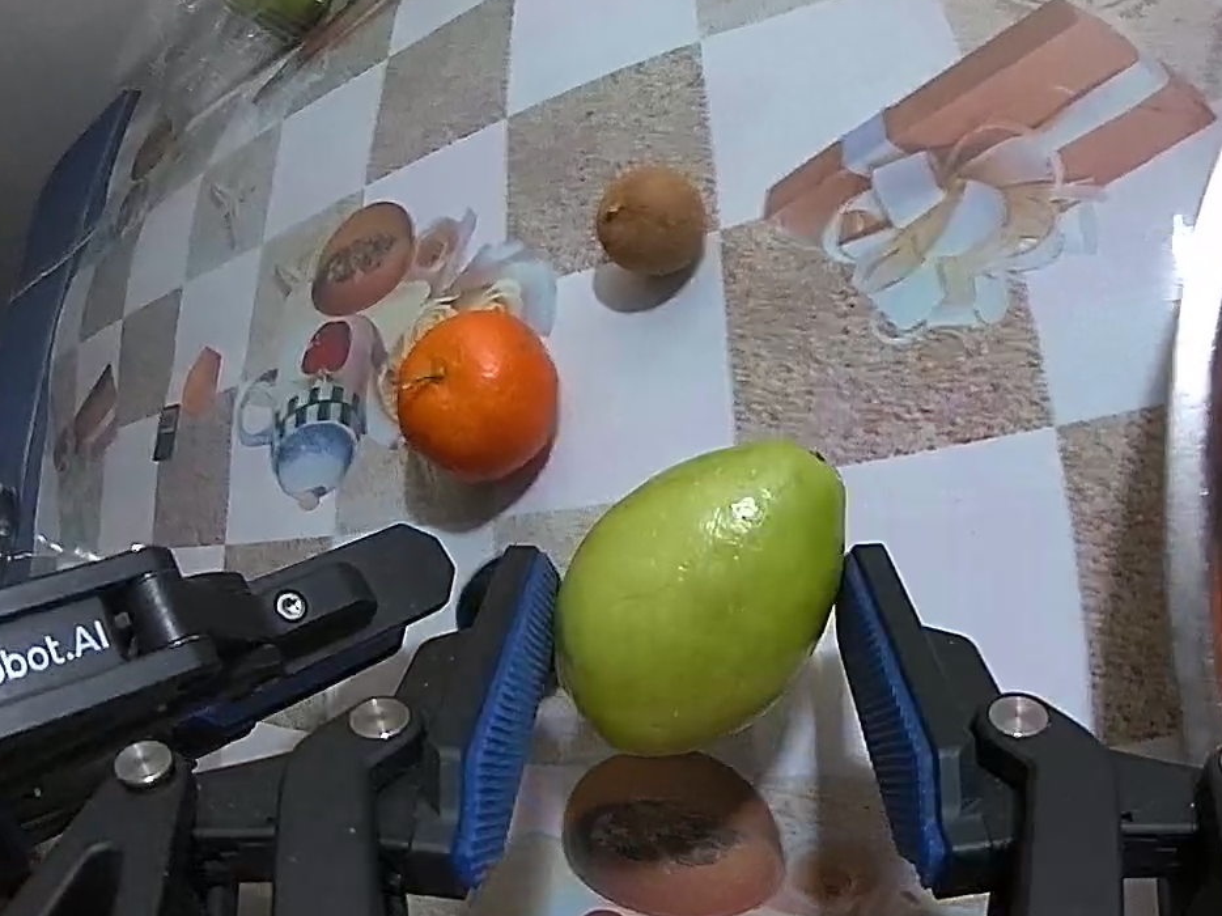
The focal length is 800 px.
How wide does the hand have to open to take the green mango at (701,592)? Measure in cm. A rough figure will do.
4
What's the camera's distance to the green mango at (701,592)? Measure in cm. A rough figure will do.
11
